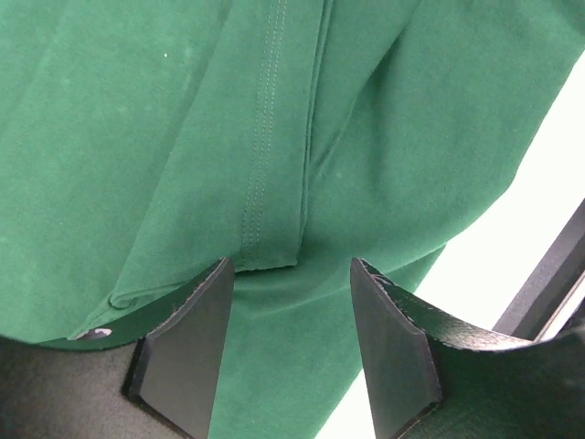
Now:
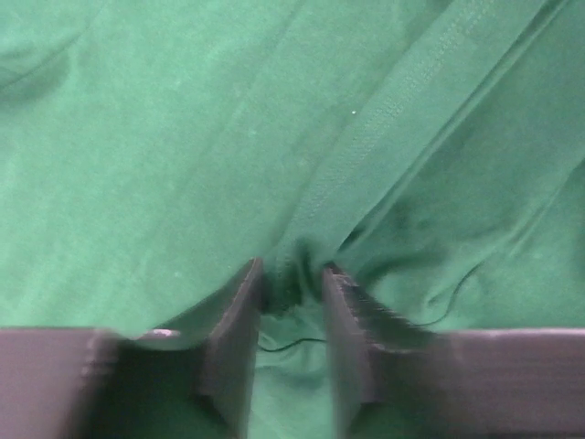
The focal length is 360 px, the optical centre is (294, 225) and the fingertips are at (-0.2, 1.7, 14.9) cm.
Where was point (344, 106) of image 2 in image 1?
[155, 49]
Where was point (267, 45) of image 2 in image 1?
out of view
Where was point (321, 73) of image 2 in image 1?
[129, 17]
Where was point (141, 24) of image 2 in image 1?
out of view
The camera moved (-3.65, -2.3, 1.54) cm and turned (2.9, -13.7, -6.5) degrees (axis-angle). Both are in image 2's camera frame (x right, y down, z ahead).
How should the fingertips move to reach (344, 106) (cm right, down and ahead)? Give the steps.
Match in image 1: (155, 49)
Lens distortion: small
With the camera's turn undone = (155, 49) rotated by (-2.9, 13.7, 6.5) degrees = (267, 71)
Disparity in x = 267 - 344 = -77 px
Pixels from centre = 267 - 294 = -27 px
Depth = (focal length * move right - pixels from centre * move ahead) / disparity = (360 * (-3.65) - (-27) * 1.54) / (-77) = (-1314 - (-41.58)) / (-77) = -1272.42 / (-77) = 16.5 cm
Right of the camera = (x - centre x) * depth / focal length = (344 - 294) * 16.5 / 360 = 2.3 cm
Down from the camera = (y - centre y) * depth / focal length = (106 - 225) * 16.5 / 360 = -5.5 cm
From the fingertips = (right, down, depth) - fingertips = (2.3, -5.5, 16.5) - (-0.2, 1.7, 14.9) = (2.5, -7.2, 1.6) cm
Between the fingers? no
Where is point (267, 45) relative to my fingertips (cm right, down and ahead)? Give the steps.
Match in image 1: out of view, so can't triangulate
Depth by eye ≈ 17.2 cm
Right of the camera = (x - centre x) * depth / focal length = (267 - 294) * 17.2 / 360 = -1.3 cm
Down from the camera = (y - centre y) * depth / focal length = (45 - 225) * 17.2 / 360 = -8.6 cm
From the fingertips = (right, down, depth) - fingertips = (-1.3, -8.6, 17.2) - (-0.2, 1.7, 14.9) = (-1.1, -10.3, 2.3) cm
Between the fingers? no
